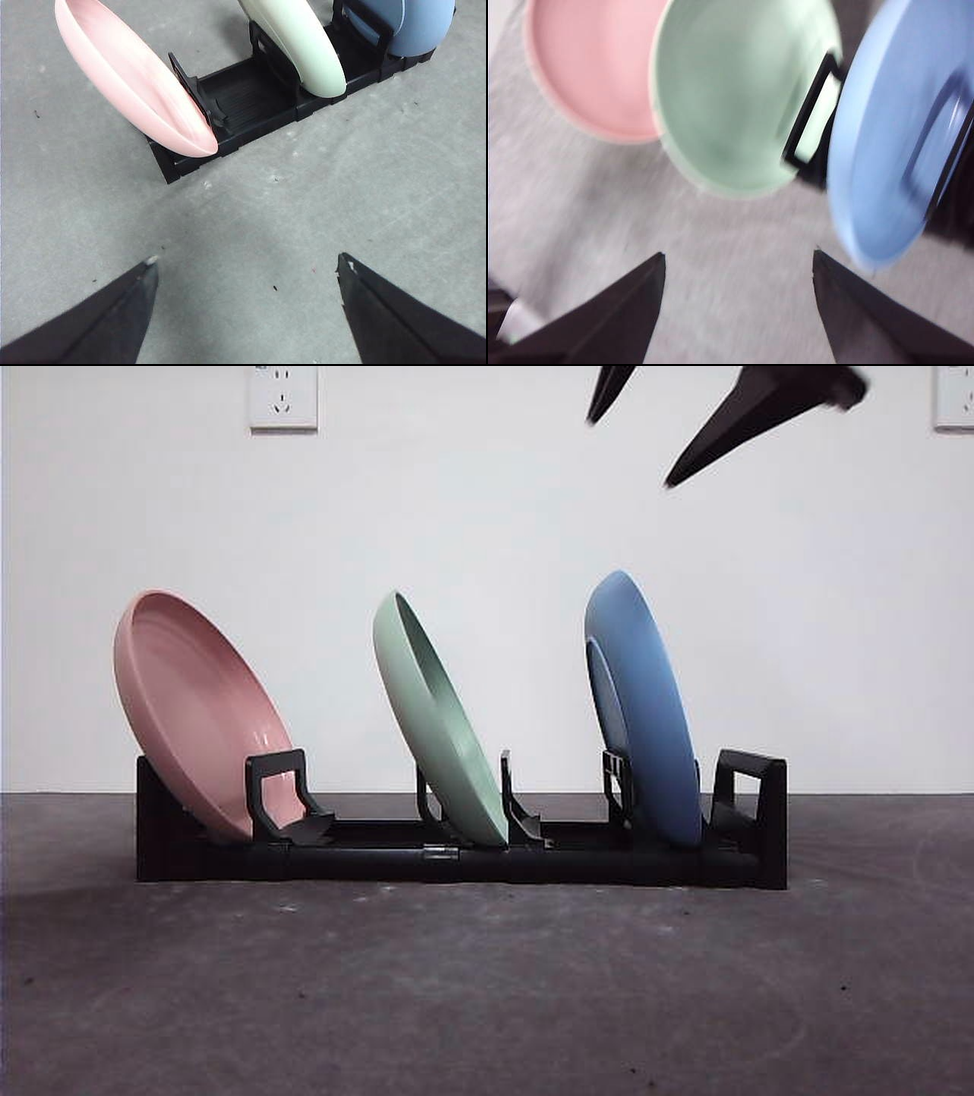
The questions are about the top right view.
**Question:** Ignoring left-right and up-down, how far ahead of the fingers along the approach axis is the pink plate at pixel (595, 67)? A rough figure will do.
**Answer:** 29 cm.

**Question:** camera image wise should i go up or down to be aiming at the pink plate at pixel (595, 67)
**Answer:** Up.

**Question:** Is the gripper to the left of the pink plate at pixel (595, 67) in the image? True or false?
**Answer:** False.

